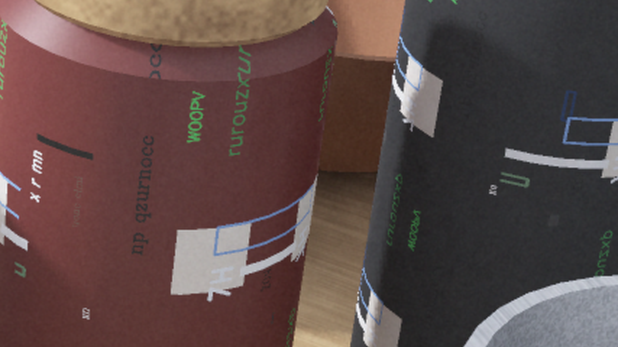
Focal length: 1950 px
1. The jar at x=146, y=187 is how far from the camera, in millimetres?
380
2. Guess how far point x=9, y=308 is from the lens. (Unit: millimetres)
405
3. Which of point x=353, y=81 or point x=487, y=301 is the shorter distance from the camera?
point x=487, y=301
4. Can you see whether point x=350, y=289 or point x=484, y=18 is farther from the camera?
point x=350, y=289
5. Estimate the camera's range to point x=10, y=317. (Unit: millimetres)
405
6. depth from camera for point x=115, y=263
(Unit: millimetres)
388
